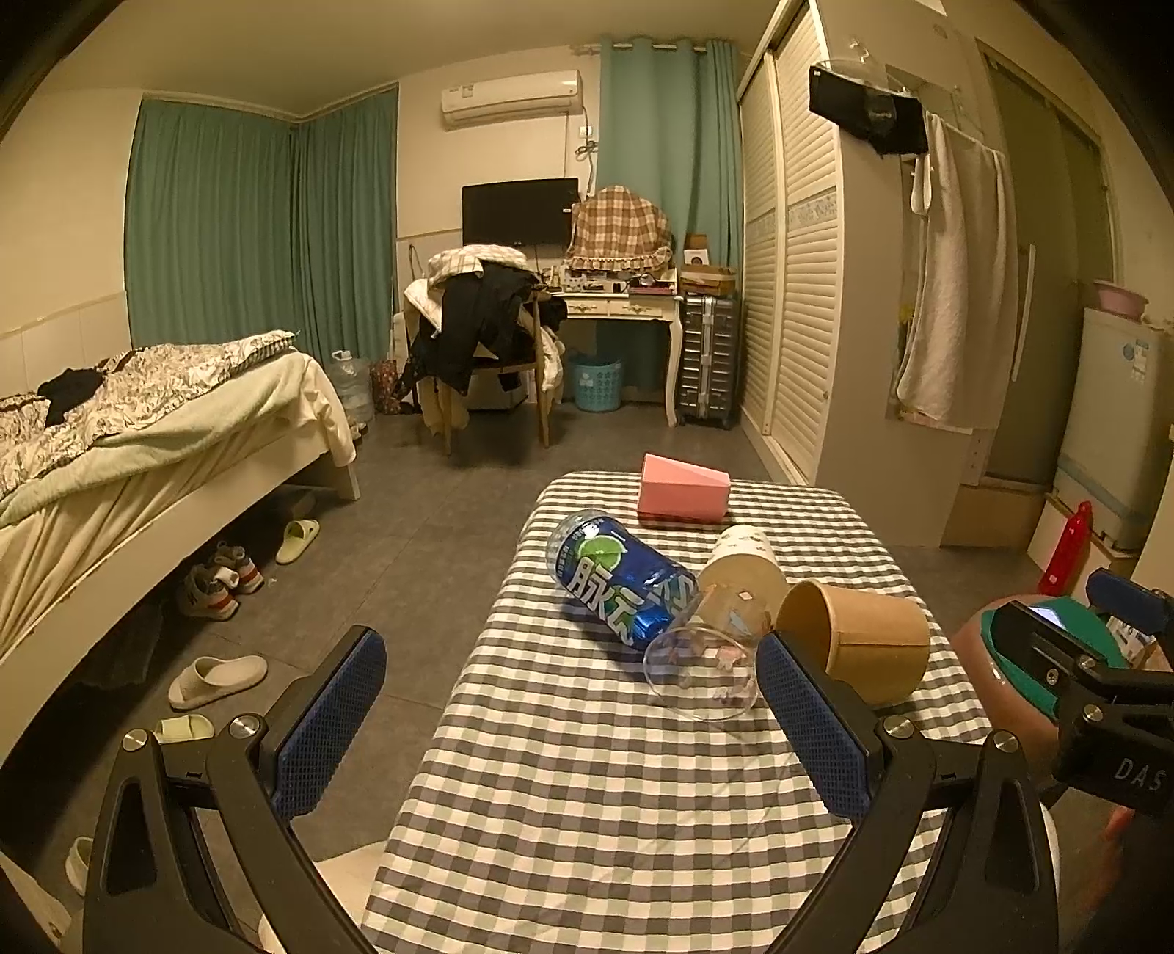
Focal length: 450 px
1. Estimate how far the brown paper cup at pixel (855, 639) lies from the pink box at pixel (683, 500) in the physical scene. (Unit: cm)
It's about 26.6 centimetres.
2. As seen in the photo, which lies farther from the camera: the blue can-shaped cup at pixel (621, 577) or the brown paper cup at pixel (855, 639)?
the blue can-shaped cup
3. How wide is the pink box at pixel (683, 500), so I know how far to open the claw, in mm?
I'd put it at 62 millimetres.
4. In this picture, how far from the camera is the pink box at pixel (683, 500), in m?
The depth is 0.453 metres.
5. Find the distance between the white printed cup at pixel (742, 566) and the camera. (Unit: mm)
Its depth is about 293 millimetres.
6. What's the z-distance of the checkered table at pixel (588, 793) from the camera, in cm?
20.5 centimetres, roughly.
